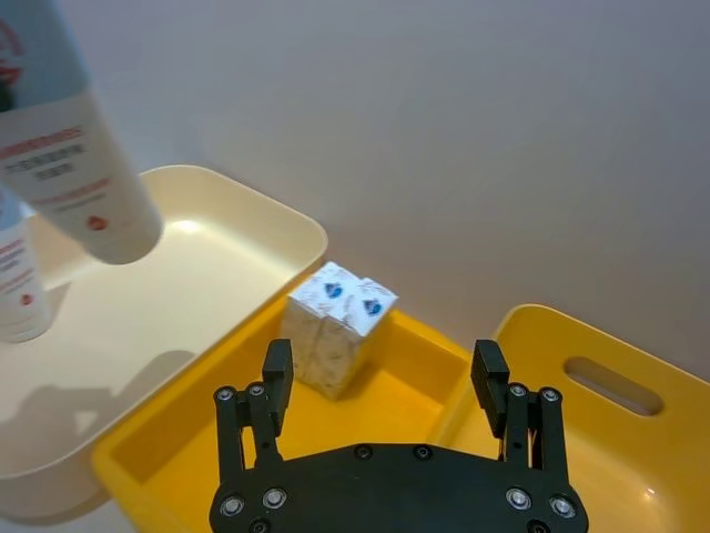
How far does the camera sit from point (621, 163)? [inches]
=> About 11.5 in.
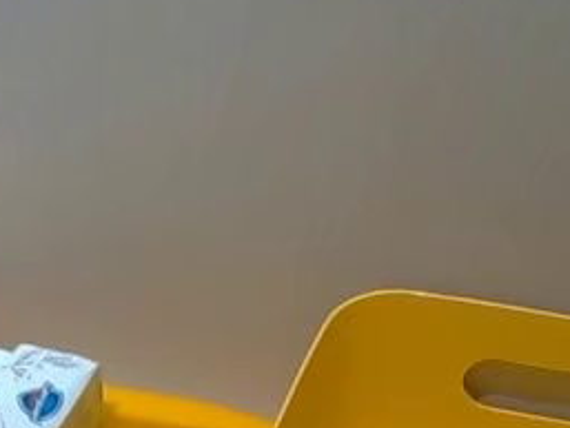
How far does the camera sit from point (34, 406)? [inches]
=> About 13.5 in.
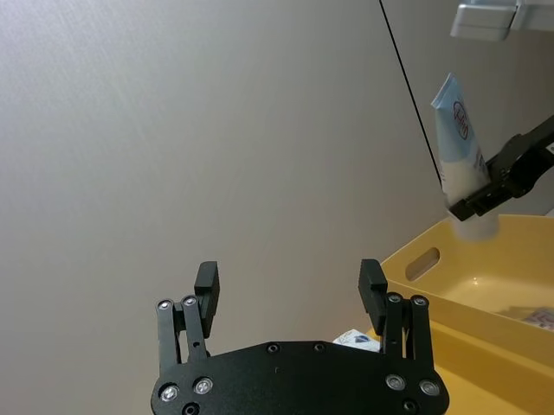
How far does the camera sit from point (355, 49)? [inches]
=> About 19.2 in.
